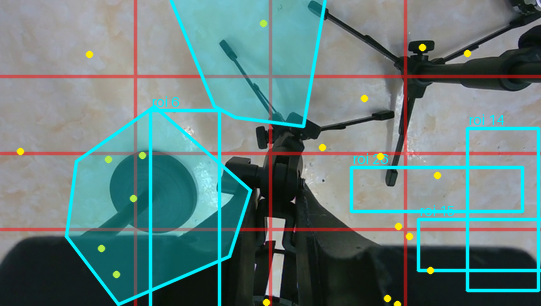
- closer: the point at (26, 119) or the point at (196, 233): The point at (196, 233).
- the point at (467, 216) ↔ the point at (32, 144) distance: 21.8 in.
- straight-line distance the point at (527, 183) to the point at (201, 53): 15.6 in.
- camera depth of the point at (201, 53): 11.9 in.
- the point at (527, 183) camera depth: 12.3 in.
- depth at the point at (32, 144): 13.9 in.
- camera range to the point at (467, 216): 13.0 in.
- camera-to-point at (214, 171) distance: 13.4 in.
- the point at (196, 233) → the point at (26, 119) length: 15.7 in.
